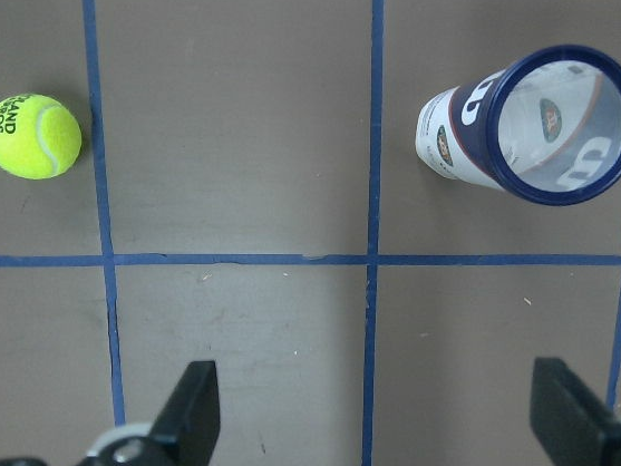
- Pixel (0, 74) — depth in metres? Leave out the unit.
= 0.444
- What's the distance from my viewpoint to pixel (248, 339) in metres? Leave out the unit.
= 0.485
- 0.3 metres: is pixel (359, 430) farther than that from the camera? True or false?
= True
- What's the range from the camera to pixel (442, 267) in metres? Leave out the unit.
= 0.469
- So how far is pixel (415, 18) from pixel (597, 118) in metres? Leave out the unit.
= 0.220
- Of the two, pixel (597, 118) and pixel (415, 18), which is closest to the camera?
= pixel (597, 118)
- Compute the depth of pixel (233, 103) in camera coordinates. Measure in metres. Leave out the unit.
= 0.446
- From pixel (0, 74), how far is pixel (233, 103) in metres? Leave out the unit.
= 0.192
